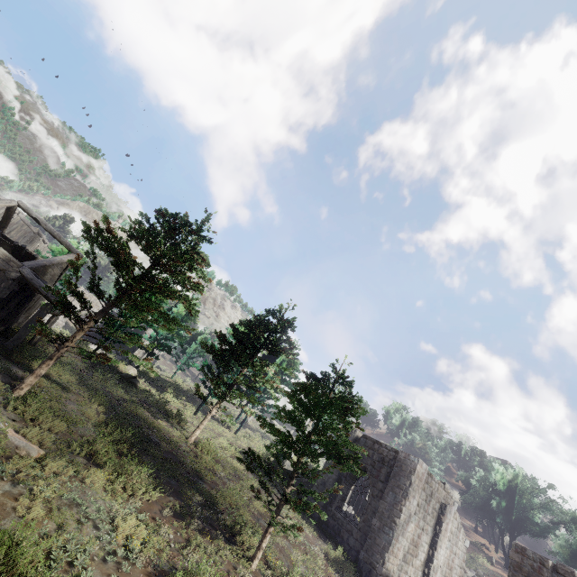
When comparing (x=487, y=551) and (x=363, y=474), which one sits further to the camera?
(x=487, y=551)

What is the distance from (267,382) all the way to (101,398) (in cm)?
952

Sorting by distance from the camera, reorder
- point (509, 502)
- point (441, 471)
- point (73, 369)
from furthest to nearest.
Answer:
1. point (441, 471)
2. point (509, 502)
3. point (73, 369)

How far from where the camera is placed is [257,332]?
20062mm

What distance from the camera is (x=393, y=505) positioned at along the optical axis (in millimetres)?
16359

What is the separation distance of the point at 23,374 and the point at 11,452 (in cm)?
706

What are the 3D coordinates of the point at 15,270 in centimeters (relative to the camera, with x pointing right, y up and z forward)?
(-1405, 91, 1486)

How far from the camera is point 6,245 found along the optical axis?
20.9 meters

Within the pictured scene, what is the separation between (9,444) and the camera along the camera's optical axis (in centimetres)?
827

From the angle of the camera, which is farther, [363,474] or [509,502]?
[509,502]

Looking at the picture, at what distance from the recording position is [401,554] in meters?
16.3

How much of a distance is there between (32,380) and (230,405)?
39.6 m

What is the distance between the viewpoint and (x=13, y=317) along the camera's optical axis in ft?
59.4

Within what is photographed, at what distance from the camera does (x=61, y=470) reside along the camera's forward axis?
8367 millimetres

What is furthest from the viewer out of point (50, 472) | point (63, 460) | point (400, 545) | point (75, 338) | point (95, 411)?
point (400, 545)

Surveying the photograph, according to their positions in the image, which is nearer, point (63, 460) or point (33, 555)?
point (33, 555)

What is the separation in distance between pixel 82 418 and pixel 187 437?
27.6 feet

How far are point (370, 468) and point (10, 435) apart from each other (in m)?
18.5

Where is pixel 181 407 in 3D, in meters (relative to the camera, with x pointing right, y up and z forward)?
(-10.15, -11.26, 27.41)

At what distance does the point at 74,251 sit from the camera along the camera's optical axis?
20.0m

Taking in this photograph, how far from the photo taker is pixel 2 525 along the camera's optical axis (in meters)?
6.04

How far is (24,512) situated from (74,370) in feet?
43.4

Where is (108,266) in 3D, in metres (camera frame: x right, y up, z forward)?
(-42.67, 5.24, 68.44)
